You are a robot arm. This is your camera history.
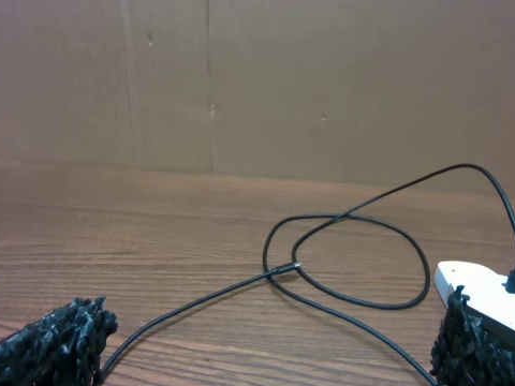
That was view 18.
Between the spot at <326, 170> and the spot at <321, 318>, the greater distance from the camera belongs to the spot at <326, 170>.
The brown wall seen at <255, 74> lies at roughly 0.57m from the camera.
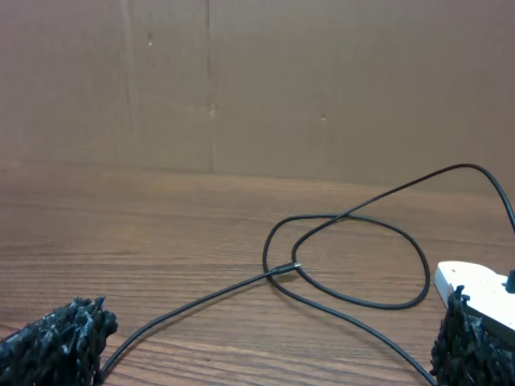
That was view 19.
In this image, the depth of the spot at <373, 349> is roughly 0.30m.
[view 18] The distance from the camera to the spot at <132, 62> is 0.60m.
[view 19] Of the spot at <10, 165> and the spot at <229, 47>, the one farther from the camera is the spot at <10, 165>.
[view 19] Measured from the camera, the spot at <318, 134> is 0.60m away.
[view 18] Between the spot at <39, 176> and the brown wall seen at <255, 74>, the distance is 0.42m.
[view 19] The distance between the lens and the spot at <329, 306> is 0.35m.
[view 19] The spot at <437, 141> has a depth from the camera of 0.57m.
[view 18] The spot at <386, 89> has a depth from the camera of 0.55m.
